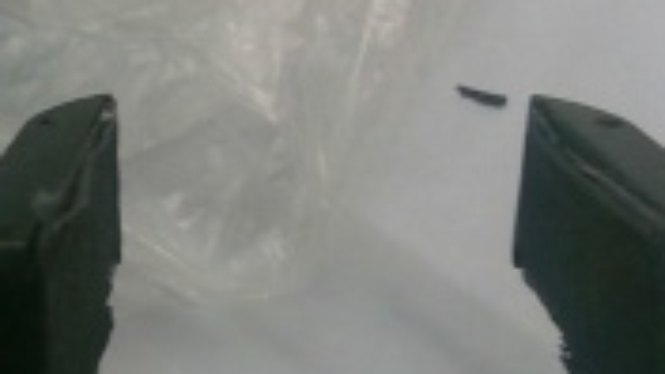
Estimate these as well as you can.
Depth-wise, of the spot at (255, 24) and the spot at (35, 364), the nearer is the spot at (35, 364).
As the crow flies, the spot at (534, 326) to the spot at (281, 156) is 5.4cm.
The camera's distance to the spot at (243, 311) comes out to 15.3cm.
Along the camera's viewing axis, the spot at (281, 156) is 15.6cm out.
